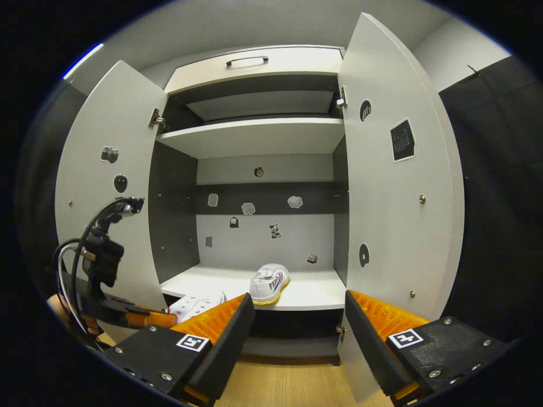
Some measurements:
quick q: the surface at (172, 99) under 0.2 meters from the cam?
No
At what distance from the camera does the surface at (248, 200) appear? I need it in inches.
27.5 inches
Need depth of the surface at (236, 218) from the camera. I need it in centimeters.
69.8 centimeters
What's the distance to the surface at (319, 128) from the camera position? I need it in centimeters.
43.2 centimeters
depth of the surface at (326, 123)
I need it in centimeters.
40.9 centimeters
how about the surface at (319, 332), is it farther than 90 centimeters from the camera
No
